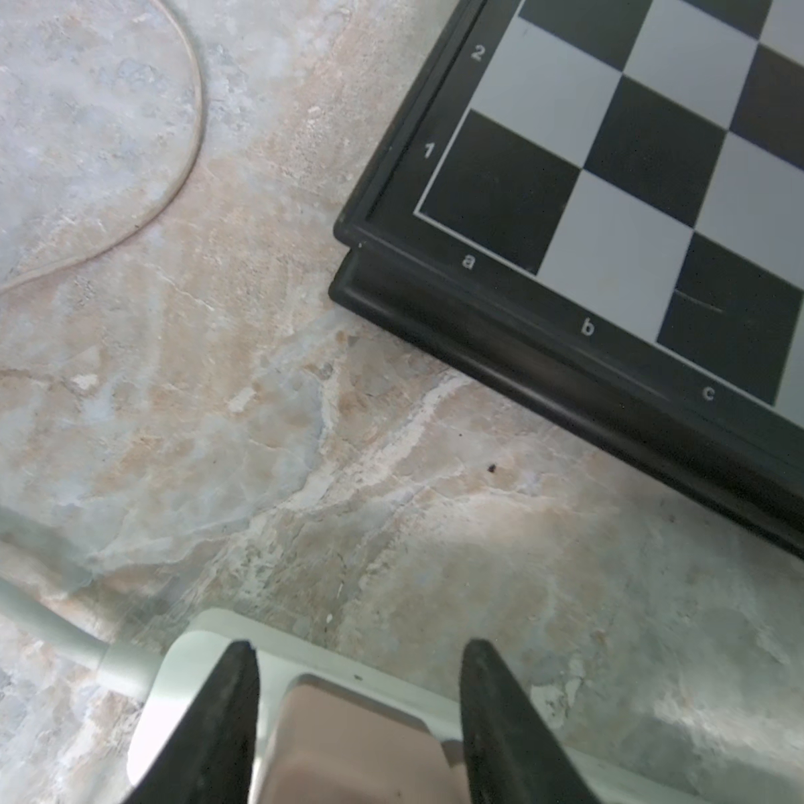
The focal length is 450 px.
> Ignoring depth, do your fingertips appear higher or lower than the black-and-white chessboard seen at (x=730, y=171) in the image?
Lower
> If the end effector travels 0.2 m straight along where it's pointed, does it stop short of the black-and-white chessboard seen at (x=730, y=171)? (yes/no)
No
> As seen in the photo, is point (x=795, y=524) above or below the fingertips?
Above
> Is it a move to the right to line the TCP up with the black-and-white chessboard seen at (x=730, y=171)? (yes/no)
Yes
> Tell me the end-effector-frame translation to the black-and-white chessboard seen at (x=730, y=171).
Right by 0.118 m, up by 0.087 m, forward by 0.095 m
